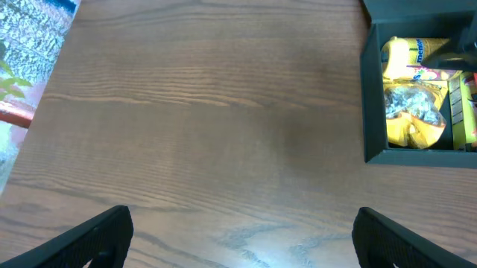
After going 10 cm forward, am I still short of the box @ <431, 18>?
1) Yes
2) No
1

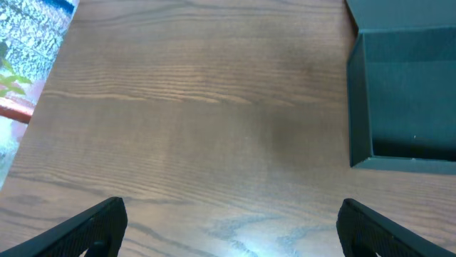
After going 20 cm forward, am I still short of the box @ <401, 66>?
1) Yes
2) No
1

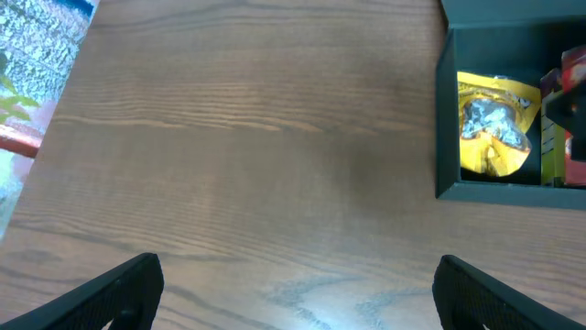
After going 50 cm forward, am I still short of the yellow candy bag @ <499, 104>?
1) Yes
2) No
2

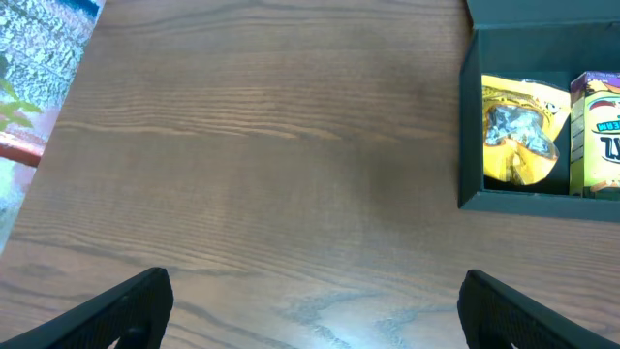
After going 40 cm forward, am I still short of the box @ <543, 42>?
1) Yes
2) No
2

